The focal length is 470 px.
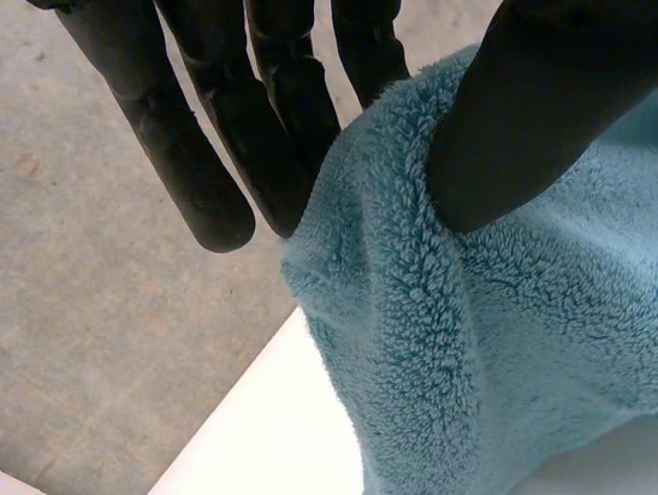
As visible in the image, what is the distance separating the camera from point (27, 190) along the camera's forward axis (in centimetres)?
61.6

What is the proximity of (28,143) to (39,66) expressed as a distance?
9.9cm

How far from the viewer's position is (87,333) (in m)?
0.657

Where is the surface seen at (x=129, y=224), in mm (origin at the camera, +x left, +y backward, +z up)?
(277, -667, 32)

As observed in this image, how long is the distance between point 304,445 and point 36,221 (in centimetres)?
44.6

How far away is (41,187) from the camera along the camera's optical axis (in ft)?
2.040

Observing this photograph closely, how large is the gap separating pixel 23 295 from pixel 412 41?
0.714m

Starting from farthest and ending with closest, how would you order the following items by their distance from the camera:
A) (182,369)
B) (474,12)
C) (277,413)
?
(474,12)
(182,369)
(277,413)

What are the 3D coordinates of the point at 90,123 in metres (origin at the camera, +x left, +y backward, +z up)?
(0.317, -0.638, 0.166)

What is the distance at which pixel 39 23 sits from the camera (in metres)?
0.606

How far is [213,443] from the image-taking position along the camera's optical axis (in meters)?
0.657

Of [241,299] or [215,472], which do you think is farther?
[241,299]

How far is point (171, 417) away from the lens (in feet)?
2.324

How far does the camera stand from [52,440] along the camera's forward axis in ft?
2.137

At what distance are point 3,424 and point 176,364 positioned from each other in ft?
0.723

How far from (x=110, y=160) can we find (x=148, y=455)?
42.7cm

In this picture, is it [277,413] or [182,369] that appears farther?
[182,369]

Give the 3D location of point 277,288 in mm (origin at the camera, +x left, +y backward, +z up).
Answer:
(81, -755, -65)

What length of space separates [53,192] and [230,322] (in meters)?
0.299

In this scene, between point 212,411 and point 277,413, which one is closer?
point 277,413

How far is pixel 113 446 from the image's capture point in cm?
68.1

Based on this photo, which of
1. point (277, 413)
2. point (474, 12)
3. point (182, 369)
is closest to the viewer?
point (277, 413)

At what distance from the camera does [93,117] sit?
2.094 feet
